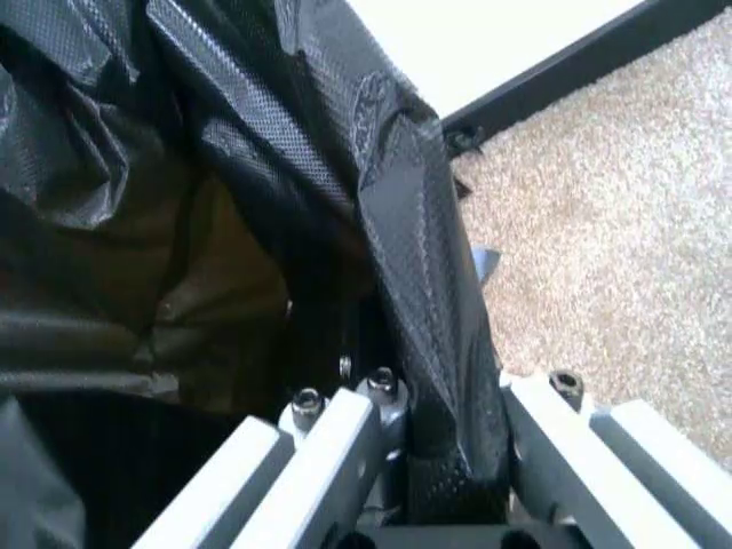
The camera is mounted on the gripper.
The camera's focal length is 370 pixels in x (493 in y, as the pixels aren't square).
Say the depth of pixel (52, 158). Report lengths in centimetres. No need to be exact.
Maybe 13cm.
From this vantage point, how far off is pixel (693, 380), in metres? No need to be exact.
About 0.30m from the camera.
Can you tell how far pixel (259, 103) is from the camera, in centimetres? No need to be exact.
Roughly 12cm from the viewpoint.
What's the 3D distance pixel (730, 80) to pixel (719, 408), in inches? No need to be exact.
Straight line: 10in.
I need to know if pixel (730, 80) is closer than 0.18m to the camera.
Nope.
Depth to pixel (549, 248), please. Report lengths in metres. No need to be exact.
Depth: 0.39m.
